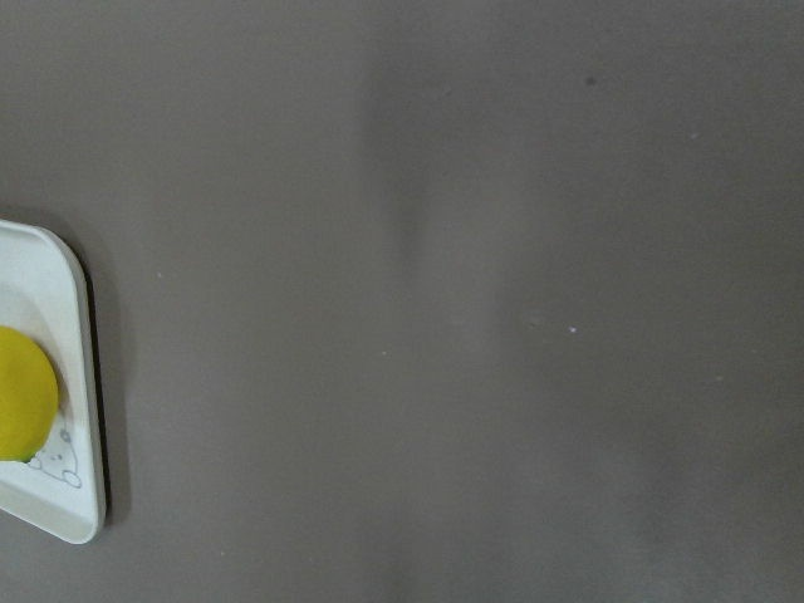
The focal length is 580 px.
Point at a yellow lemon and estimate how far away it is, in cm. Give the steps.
Pixel: (29, 390)
Edges: (28, 338), (28, 460)
Span in pixels = 460 - 338 = 122 px
Physical span ≈ 7.6 cm
Distance = focal length × physical span / span in pixels = 580 × 7.6 / 122 = 36.1 cm
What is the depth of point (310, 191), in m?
0.268
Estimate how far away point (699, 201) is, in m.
0.202
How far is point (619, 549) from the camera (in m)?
0.246
